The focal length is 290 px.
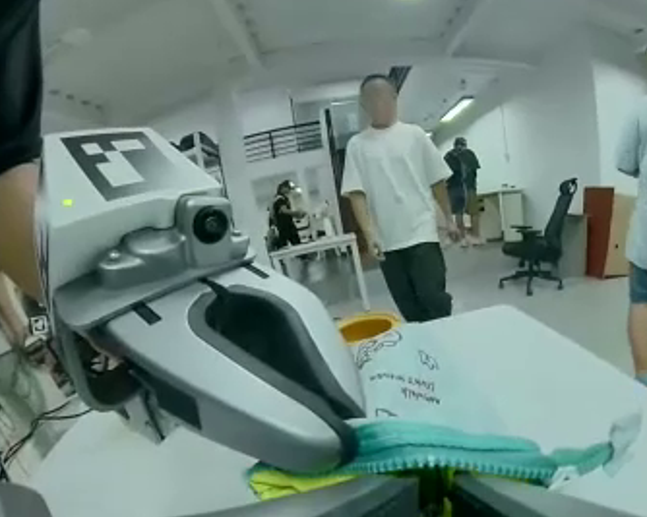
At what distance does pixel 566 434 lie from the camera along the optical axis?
0.14 m

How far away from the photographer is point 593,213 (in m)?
2.29

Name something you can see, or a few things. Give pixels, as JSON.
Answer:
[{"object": "zip", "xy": [471, 459]}]

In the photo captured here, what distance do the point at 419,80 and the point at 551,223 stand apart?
3.43 meters

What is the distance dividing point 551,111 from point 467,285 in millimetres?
2463

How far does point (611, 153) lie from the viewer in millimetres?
2150

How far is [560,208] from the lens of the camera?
222.6 centimetres

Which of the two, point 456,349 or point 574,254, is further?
point 574,254

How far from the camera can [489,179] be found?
451.3 centimetres

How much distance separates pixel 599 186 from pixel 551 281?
1.16m

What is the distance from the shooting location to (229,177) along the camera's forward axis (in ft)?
11.59

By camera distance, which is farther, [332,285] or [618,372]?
[332,285]

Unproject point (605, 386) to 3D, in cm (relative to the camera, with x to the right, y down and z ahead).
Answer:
(24.5, 10.5, 16.3)

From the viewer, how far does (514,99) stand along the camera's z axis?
356.2cm

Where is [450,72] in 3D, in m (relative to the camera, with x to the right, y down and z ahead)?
(1.700, -3.000, 4.147)

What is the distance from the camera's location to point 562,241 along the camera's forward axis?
2.46 metres

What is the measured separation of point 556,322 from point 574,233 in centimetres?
144.7

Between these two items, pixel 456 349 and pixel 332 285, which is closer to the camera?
pixel 456 349
